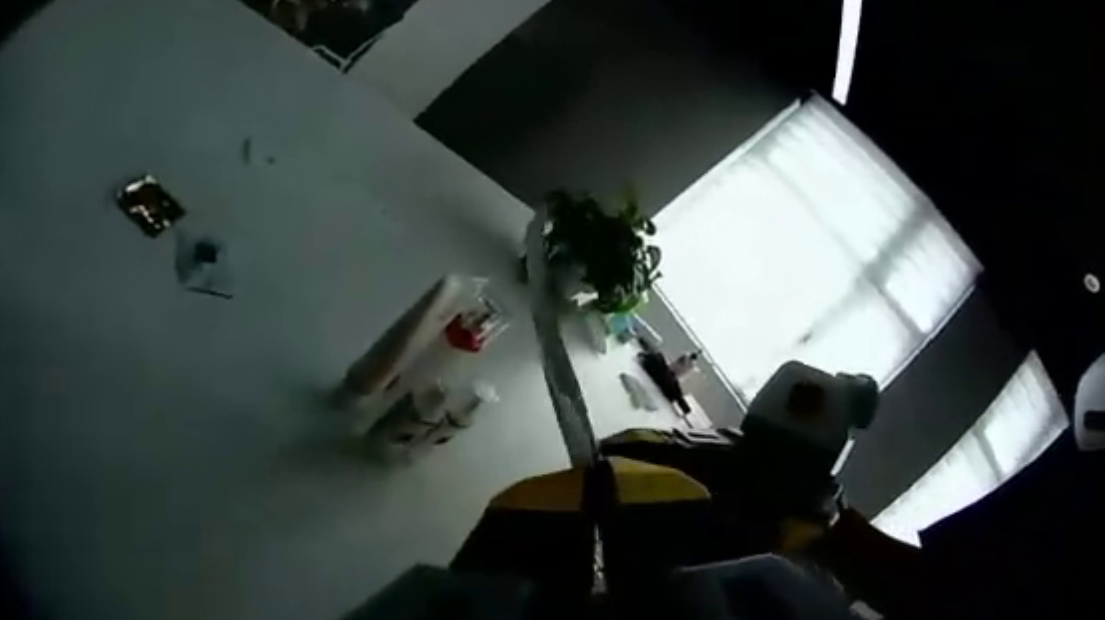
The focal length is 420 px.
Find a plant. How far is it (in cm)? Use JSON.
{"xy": [595, 240], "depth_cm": 111.2}
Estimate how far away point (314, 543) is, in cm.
20.3
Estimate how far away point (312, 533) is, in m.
0.21
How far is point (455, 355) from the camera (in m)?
0.36
